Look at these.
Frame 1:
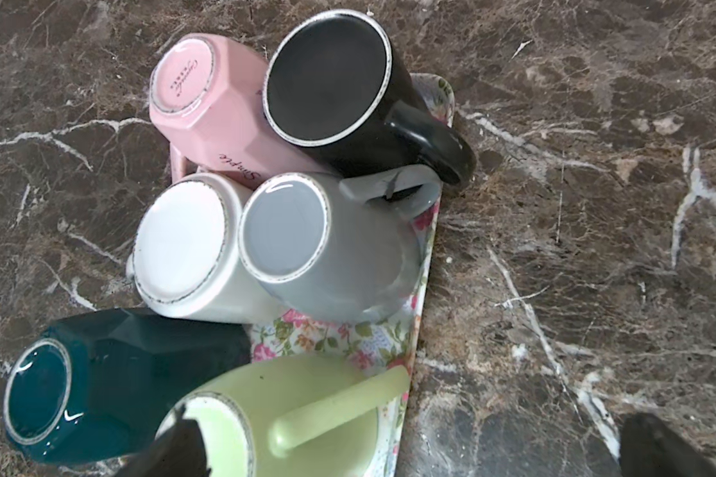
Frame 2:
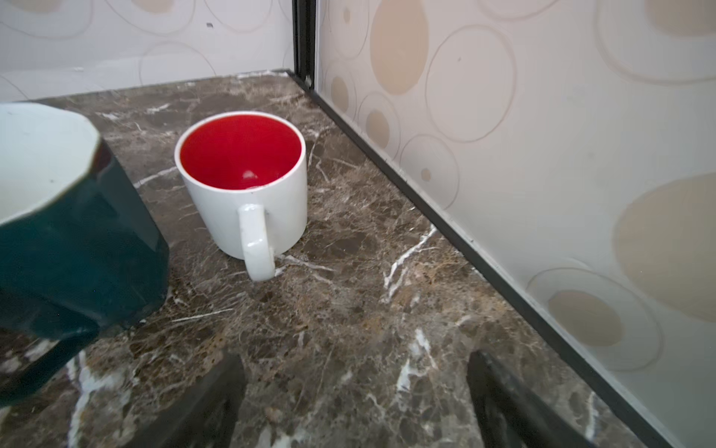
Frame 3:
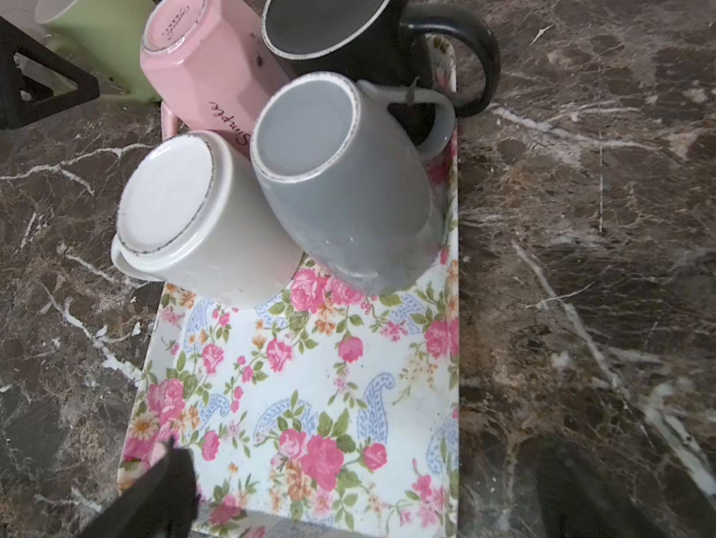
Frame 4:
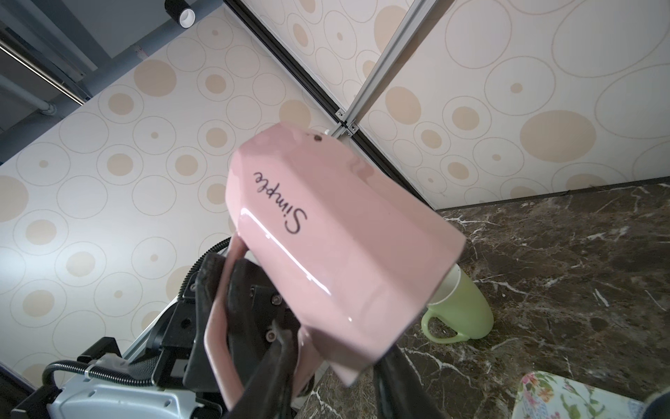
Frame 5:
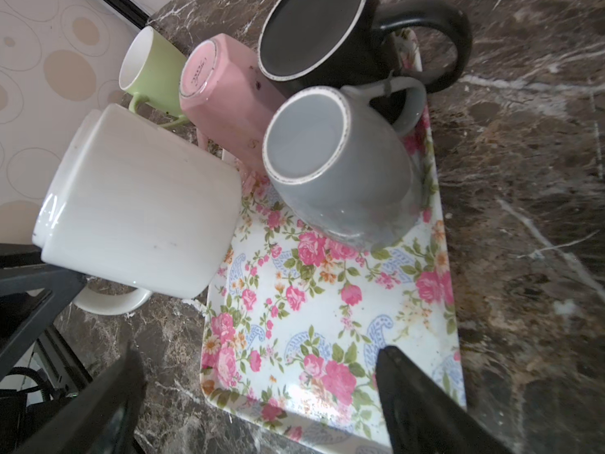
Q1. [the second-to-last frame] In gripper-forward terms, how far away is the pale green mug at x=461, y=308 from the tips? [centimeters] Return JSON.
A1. {"answer_cm": 18.9}

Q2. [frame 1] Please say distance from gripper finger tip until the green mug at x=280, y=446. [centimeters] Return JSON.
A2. {"answer_cm": 11.8}

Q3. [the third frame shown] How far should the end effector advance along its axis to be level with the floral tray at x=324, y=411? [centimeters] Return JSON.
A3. {"answer_cm": 9.9}

